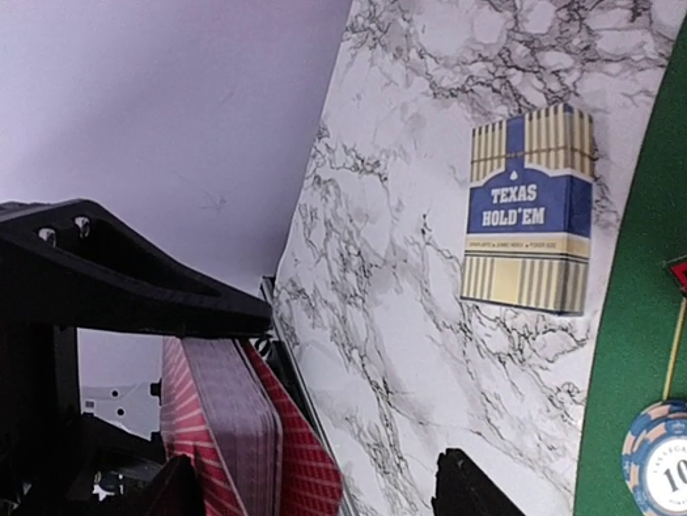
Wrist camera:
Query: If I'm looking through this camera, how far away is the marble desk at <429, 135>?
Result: That's 0.296 m.
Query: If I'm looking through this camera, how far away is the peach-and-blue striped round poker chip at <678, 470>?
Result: That's 0.111 m.
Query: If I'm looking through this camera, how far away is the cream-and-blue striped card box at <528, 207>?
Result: That's 0.188 m.
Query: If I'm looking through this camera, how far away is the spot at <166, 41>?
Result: That's 0.433 m.
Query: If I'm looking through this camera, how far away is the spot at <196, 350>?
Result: That's 0.099 m.
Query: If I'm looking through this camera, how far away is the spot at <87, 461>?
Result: That's 0.132 m.
